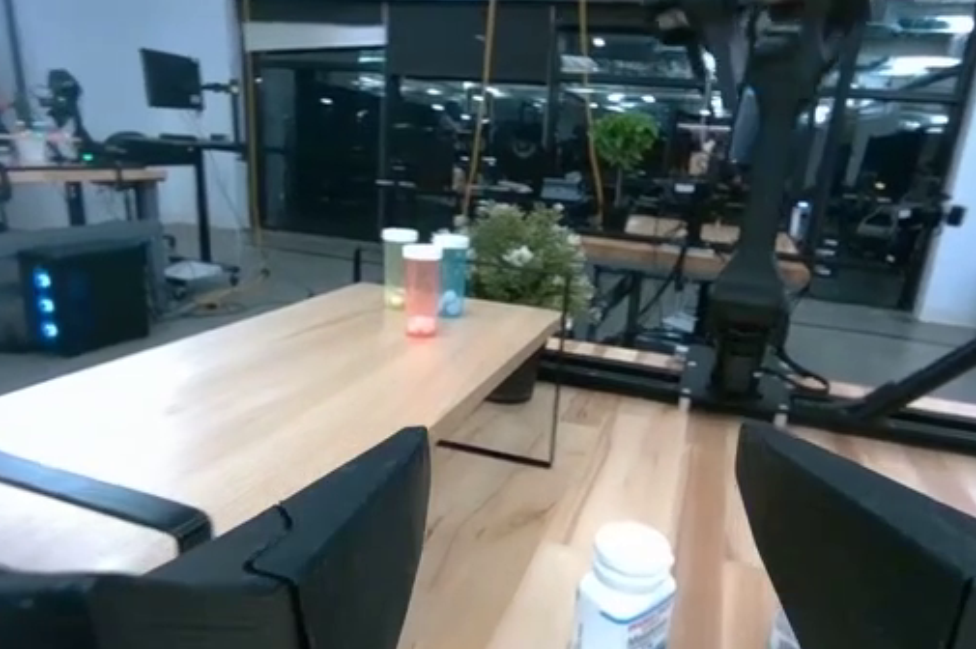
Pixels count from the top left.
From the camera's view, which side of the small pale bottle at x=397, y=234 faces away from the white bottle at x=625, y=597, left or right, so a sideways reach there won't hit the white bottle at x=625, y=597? Left.
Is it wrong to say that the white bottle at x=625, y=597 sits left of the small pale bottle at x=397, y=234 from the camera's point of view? Yes.
